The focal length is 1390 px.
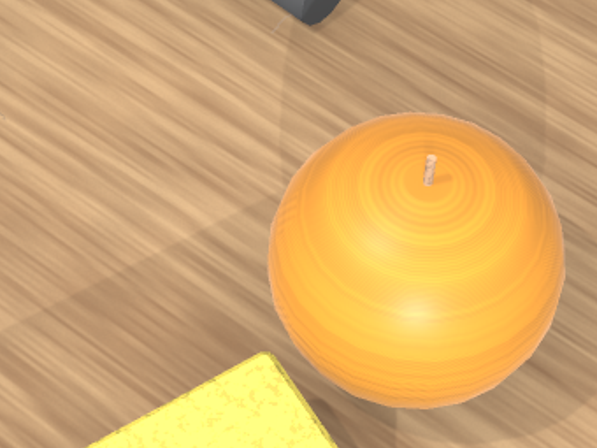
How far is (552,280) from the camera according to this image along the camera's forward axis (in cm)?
35.9

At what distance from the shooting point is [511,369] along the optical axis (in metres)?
0.37

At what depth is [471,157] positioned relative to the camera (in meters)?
0.36

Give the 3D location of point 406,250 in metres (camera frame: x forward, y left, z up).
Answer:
(0.343, -0.027, -0.007)

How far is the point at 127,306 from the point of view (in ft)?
1.36

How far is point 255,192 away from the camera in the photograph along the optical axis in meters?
0.44

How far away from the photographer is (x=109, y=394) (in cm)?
40.0

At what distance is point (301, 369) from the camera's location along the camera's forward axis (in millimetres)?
405

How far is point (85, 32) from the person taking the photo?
47.4cm

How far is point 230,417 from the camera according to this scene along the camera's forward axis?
0.36 meters
